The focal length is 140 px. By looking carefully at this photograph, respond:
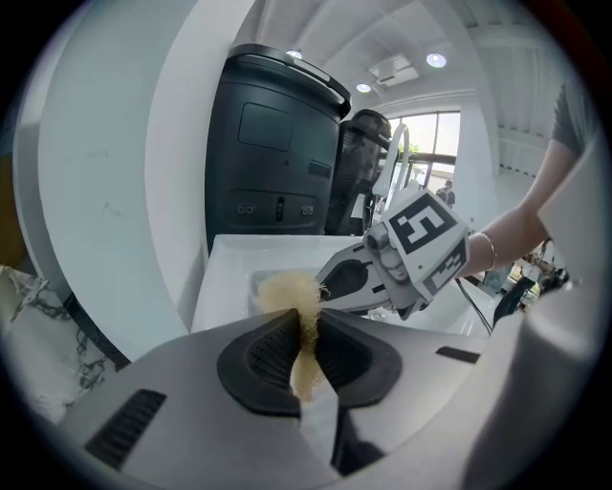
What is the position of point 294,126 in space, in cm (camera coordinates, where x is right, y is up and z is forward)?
(-3.0, 35.7, 38.4)

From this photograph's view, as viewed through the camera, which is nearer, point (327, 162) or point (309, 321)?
point (309, 321)

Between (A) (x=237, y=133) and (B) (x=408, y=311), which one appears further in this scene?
(A) (x=237, y=133)

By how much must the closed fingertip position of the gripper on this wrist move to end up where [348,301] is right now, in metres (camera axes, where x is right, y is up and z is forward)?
(0.041, -0.014, 0.037)

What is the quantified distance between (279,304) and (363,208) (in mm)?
901

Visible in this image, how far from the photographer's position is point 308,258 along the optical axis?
0.341 m

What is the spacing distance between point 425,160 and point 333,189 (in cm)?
491.2

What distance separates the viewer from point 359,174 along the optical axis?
0.763 m

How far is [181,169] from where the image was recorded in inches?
6.15

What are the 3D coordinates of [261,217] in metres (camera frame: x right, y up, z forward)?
(-0.138, 0.074, 0.457)

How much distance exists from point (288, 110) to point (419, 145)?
5516 mm

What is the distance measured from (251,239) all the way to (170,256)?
0.642ft

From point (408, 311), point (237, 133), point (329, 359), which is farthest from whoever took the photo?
point (237, 133)

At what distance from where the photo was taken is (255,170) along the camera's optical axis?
0.388 meters

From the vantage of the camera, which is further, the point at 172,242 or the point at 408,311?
the point at 172,242

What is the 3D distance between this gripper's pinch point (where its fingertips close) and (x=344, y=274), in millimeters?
95

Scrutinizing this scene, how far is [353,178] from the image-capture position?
0.774m

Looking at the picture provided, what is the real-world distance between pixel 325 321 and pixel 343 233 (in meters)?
0.848

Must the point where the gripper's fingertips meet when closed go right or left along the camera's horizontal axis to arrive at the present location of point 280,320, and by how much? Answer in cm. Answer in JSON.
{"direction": "left", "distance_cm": 2.3}

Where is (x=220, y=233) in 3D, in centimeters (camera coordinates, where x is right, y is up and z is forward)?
(-25.9, 1.9, 41.1)

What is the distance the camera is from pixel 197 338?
5.5 centimetres

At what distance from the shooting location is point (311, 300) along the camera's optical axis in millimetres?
101

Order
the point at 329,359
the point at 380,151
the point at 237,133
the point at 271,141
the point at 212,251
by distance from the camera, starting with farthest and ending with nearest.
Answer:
the point at 380,151 > the point at 271,141 > the point at 237,133 > the point at 212,251 > the point at 329,359

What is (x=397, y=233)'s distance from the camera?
128 millimetres

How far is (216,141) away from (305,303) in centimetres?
44.2

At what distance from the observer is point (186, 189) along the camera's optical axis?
18.9 centimetres

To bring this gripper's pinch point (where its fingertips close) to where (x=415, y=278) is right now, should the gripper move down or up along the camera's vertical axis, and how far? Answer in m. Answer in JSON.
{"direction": "up", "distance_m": 0.023}
